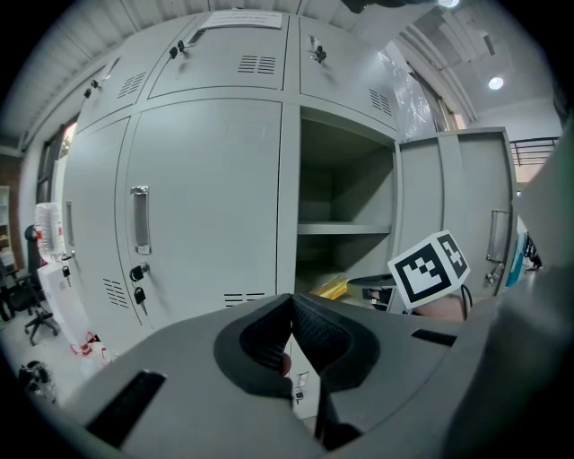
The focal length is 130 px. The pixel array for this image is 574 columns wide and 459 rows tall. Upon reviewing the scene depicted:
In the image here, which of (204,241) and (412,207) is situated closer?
(204,241)

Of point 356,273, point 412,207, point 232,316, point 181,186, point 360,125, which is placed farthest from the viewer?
point 356,273

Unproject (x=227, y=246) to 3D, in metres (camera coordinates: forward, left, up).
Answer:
(0.183, 0.087, -0.024)

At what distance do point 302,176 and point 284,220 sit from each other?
18.16 inches

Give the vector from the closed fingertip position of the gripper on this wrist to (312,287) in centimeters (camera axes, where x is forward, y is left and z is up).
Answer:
(30.7, -7.0, -13.6)

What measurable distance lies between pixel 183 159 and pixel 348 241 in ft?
1.82

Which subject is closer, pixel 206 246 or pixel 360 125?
pixel 206 246

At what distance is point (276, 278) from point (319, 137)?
1.121 ft

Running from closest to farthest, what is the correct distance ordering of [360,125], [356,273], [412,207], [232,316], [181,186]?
[232,316], [181,186], [360,125], [412,207], [356,273]

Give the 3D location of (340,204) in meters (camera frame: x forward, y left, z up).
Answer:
(0.565, -0.227, 0.107)

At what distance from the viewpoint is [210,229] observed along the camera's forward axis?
0.573ft

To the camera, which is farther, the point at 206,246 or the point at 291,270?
the point at 291,270

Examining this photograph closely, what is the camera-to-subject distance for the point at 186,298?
17.6 cm

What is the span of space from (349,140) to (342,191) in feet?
0.88

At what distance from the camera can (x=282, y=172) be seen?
0.614ft

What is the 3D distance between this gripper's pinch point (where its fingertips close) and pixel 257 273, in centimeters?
10.5

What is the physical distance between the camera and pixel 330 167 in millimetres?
541

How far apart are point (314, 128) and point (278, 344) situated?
362 millimetres

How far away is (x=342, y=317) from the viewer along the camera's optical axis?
2.60 inches

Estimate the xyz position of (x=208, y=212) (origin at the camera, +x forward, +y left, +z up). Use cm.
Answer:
(17.1, 11.1, 2.4)

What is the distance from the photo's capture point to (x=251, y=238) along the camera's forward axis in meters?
0.19

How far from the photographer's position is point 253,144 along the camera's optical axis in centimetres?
17.2

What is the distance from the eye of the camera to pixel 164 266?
16.3cm

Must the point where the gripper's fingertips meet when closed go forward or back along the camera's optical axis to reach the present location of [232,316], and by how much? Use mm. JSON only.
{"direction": "back", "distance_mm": 42}

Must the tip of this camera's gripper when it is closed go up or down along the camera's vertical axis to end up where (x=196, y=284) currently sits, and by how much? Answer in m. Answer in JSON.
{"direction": "down", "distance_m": 0.033}

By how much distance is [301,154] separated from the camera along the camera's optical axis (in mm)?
429

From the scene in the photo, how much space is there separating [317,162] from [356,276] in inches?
18.23
